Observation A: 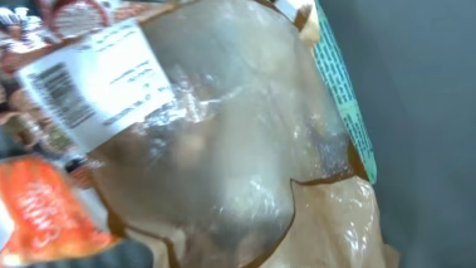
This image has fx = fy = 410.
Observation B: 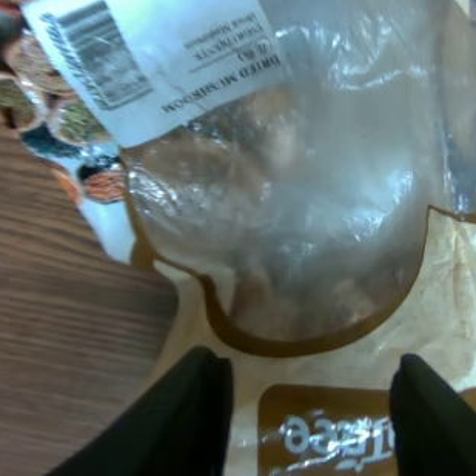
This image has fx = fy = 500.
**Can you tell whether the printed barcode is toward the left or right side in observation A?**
left

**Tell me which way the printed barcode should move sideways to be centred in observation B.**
right

